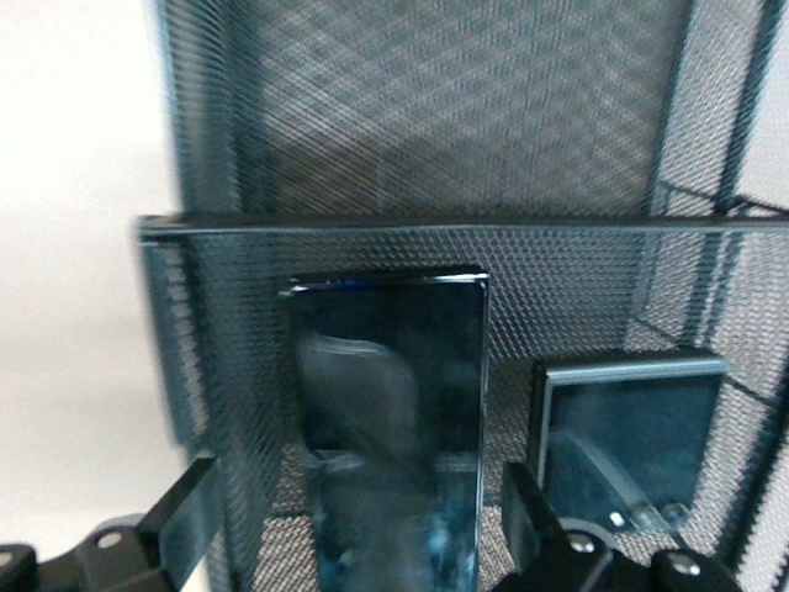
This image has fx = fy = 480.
TCP centering move for the long slim black phone near column 388, row 419 (metres; use signs: + is right and up)	+0.008, +0.007
the long slim black phone near column 388, row 419 camera distance (metres)	0.193
lateral correction for the small square black phone near column 629, row 439 (metres; use signs: + is right)	+0.110
fingertip plane to the small square black phone near column 629, row 439 (metres)	0.036
